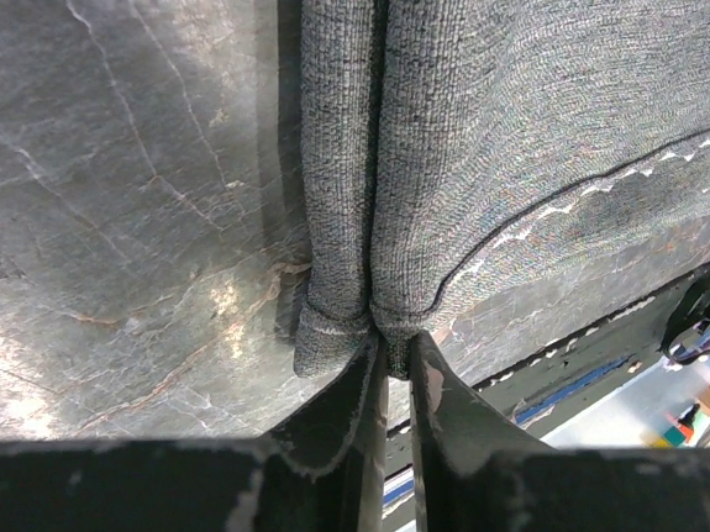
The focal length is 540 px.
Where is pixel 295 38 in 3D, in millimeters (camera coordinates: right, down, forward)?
(-10, -41, 98)

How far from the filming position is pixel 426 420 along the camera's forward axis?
83 mm

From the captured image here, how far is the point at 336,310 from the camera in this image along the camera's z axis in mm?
138

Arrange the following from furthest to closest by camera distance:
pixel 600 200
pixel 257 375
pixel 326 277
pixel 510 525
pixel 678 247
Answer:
pixel 678 247 → pixel 600 200 → pixel 257 375 → pixel 326 277 → pixel 510 525

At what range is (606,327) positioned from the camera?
0.30 metres

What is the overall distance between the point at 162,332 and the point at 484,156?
8.9 centimetres

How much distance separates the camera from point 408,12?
0.09 meters

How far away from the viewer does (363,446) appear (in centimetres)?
7.5

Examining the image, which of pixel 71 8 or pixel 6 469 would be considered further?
pixel 71 8

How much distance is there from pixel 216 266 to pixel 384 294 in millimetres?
41

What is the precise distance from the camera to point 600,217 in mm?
197

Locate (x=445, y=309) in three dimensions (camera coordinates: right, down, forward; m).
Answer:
(0.031, 0.015, 0.179)

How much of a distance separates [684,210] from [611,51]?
131 millimetres

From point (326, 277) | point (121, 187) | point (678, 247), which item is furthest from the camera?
point (678, 247)

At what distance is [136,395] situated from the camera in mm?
135

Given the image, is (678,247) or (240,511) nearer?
(240,511)

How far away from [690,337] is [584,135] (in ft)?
1.00

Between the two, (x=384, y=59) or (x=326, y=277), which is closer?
(x=384, y=59)

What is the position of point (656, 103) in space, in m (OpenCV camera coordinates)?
(0.099, -0.054, 0.166)

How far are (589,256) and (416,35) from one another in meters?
0.15

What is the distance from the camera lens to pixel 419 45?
0.10 m

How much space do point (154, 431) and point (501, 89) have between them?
126mm

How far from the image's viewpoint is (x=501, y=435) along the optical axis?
0.07m
